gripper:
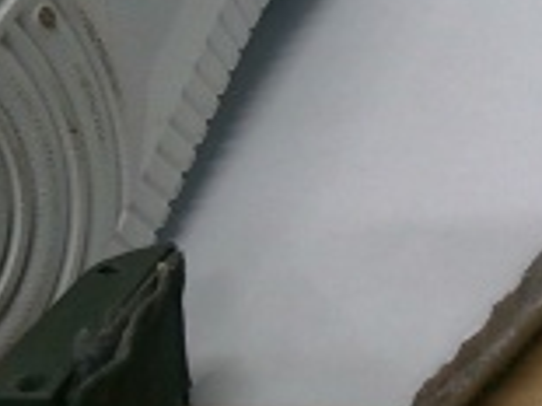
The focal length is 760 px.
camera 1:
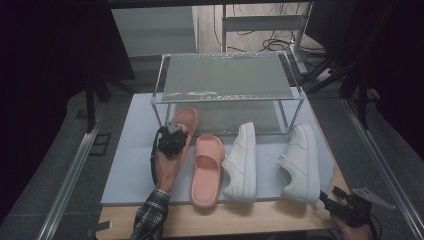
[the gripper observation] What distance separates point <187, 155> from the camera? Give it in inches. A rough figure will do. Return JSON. {"estimate_in": 5}
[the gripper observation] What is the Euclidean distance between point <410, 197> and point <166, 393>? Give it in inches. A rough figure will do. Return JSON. {"estimate_in": 2}
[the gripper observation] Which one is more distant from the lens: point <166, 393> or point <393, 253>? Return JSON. {"estimate": "point <393, 253>"}
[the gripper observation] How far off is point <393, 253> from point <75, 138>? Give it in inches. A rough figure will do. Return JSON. {"estimate_in": 2}
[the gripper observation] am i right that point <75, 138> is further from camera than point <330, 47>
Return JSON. {"estimate": false}
